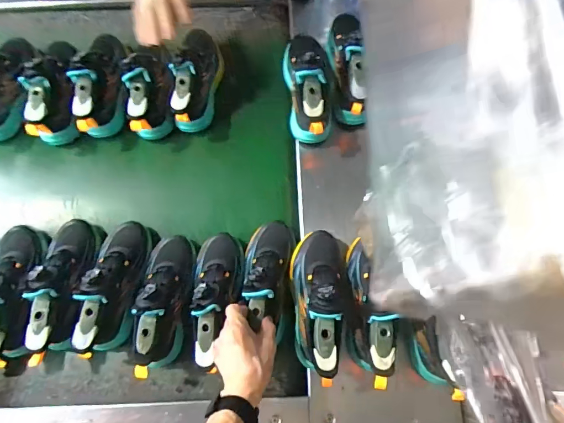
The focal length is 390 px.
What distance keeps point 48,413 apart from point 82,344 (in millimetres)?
146

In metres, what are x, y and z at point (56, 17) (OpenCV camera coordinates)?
(-0.501, -0.430, 0.866)

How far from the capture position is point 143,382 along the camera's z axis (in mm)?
649

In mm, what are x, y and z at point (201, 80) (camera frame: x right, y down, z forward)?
(-154, -252, 747)

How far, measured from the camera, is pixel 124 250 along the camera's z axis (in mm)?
663

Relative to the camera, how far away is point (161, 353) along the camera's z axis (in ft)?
1.994

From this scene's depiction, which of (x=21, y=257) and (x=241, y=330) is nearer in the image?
(x=241, y=330)

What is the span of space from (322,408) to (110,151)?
62.9 centimetres

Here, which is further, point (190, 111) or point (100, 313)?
point (190, 111)

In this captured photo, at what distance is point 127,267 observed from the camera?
65.0 cm

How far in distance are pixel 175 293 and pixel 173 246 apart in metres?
0.088

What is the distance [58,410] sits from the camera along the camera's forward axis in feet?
2.049

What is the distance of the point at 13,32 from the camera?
926 millimetres

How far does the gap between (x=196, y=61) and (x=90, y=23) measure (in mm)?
343

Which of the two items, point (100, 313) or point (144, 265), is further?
point (144, 265)

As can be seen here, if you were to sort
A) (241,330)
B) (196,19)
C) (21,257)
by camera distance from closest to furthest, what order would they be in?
(241,330), (21,257), (196,19)

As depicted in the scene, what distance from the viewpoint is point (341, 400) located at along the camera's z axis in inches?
24.18

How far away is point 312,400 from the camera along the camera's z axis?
61.1cm

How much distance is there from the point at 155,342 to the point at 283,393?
0.240 m

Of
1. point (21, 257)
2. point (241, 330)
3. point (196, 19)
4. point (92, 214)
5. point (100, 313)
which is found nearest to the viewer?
point (241, 330)

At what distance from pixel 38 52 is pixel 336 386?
0.910 metres

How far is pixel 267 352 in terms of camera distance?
0.527 meters

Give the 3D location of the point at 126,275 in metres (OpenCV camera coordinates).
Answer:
(-0.258, 0.106, 0.645)
